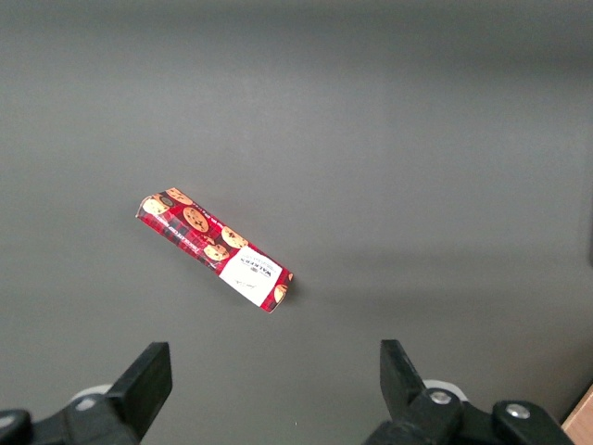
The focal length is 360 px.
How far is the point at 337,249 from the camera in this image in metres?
0.560

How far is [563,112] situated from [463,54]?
175 mm

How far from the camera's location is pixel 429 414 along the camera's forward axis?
89mm

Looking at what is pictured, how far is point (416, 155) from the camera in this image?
1.757ft

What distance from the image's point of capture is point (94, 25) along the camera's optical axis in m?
0.508

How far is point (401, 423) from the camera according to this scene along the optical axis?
0.277ft

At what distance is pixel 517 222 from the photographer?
0.552 meters

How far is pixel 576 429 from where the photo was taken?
0.584 meters

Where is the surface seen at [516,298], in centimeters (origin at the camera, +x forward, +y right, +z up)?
(57.1, 34.8, -11.3)

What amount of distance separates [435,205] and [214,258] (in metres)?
0.337

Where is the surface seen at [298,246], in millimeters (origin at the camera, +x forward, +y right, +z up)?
(560, 0, -29)

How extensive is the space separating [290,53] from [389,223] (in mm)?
290

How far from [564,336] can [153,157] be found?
71.3cm

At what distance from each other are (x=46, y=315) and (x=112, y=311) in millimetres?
108

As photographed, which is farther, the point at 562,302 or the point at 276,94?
the point at 562,302

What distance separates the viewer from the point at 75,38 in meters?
0.511

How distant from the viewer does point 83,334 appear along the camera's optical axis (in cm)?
58.5

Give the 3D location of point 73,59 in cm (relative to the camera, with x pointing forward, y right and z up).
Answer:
(51.6, -32.6, 24.2)

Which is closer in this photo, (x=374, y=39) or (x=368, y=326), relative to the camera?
(x=374, y=39)

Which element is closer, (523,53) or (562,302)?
(523,53)

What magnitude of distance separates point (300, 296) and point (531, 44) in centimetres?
50.0
